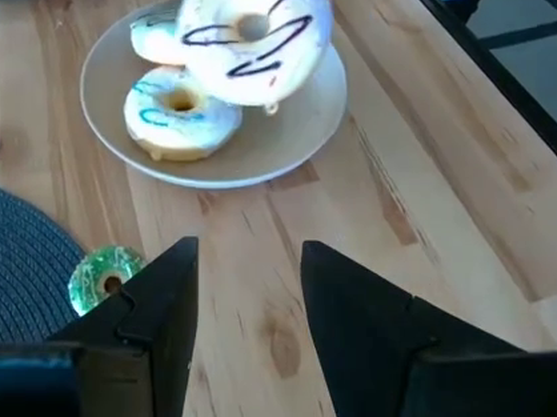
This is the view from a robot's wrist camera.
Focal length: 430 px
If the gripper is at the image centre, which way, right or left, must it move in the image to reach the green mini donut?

left

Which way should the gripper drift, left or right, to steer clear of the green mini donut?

right

